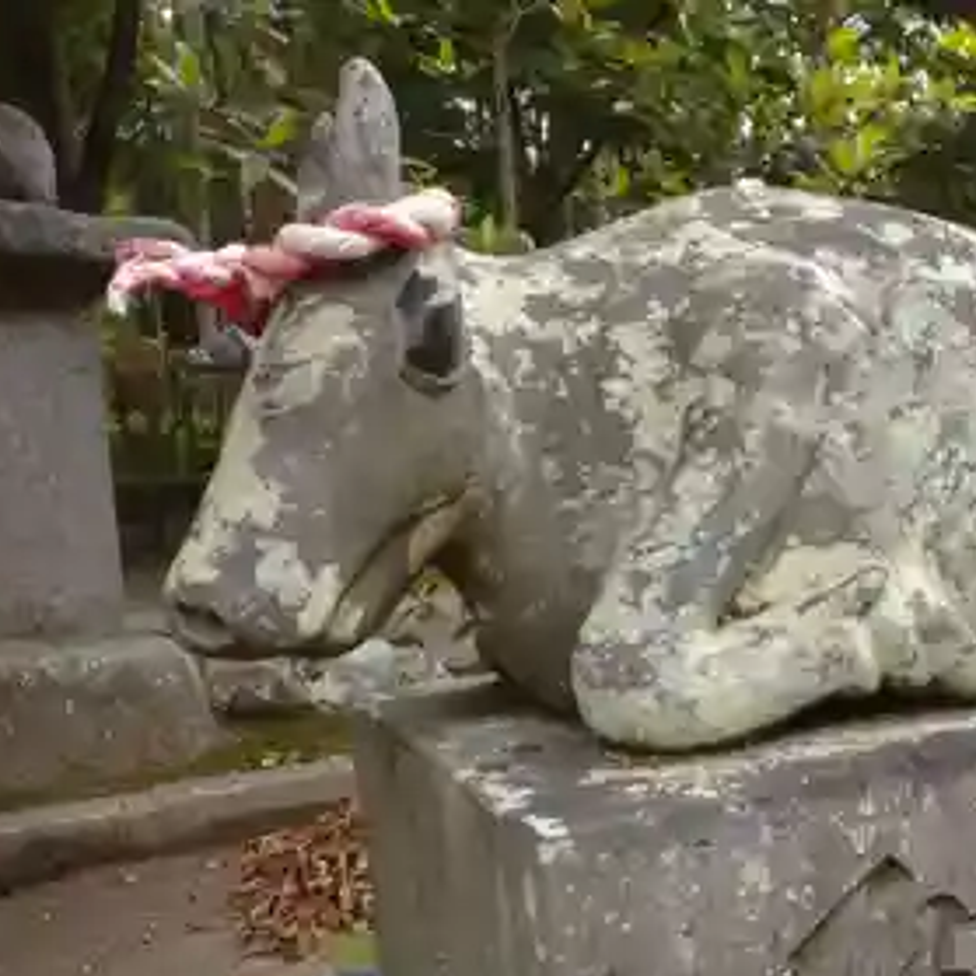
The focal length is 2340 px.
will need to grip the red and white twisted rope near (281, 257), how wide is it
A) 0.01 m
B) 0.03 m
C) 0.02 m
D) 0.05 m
D
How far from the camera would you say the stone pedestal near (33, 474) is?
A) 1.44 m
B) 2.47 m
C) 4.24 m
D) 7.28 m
C
